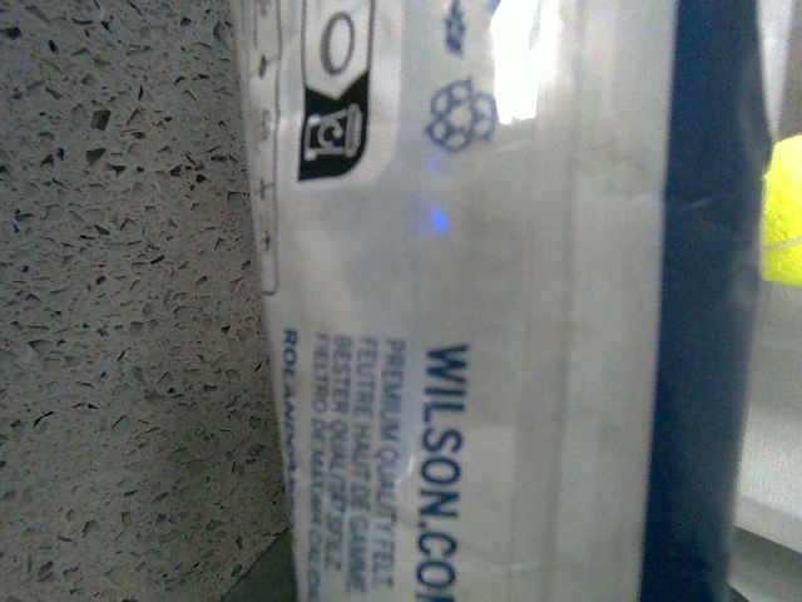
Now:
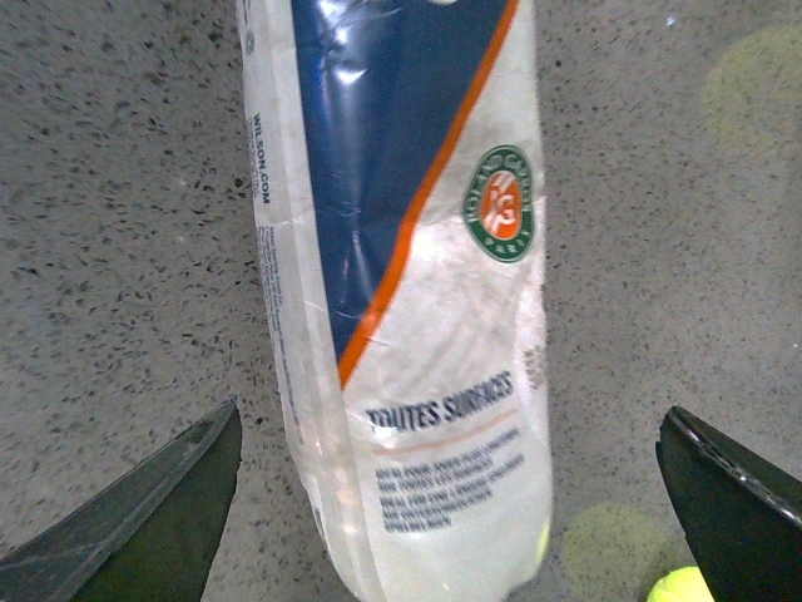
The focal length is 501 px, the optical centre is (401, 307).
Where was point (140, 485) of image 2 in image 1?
on the gripper
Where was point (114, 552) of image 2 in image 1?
on the gripper
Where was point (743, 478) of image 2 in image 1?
on the gripper
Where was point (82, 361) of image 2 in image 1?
out of view
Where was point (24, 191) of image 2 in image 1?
out of view
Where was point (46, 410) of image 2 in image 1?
out of view
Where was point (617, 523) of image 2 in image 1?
out of view
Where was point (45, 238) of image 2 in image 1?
out of view
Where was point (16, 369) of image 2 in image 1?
out of view
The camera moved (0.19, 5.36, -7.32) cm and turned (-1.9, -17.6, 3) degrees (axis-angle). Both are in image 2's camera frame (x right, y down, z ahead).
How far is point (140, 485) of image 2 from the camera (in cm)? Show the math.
In image 1: it moves with the camera, so can't triangulate
Depth ≈ 7.4 cm
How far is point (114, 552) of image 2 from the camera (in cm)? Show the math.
In image 1: it moves with the camera, so can't triangulate
Depth ≈ 6.4 cm
